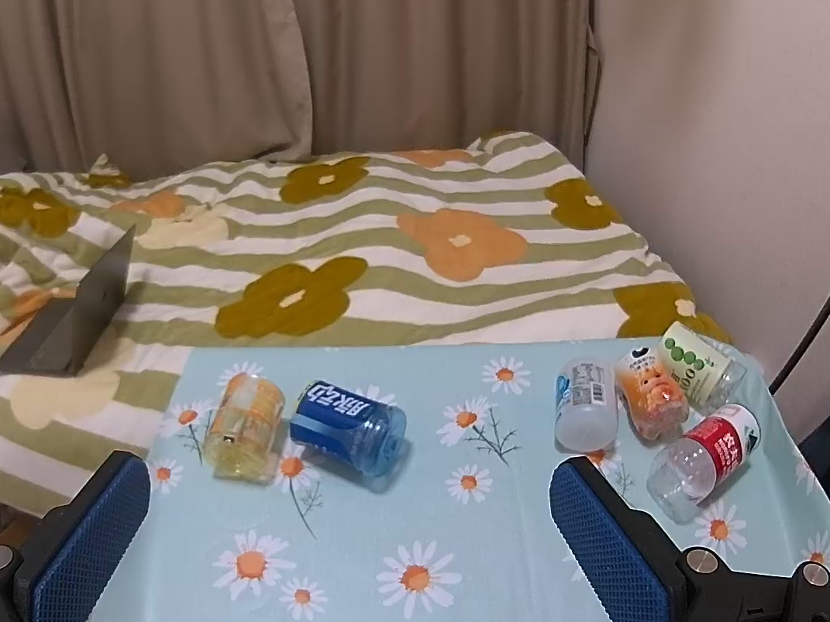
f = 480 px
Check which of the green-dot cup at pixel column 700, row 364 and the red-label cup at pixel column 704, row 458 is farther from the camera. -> The green-dot cup is more distant.
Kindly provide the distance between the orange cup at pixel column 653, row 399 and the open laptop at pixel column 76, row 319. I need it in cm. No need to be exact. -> Close to 85 centimetres.
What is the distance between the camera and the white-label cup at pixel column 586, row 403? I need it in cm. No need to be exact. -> Looks like 38 centimetres.
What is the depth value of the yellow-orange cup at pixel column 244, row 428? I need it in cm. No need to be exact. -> 39 centimetres or so.
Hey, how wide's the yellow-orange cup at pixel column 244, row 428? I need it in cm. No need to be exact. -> Just about 6 centimetres.
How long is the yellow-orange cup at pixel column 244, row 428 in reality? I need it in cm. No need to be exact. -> I'd guess 10 centimetres.
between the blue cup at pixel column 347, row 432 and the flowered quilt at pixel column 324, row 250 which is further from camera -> The flowered quilt is further away.
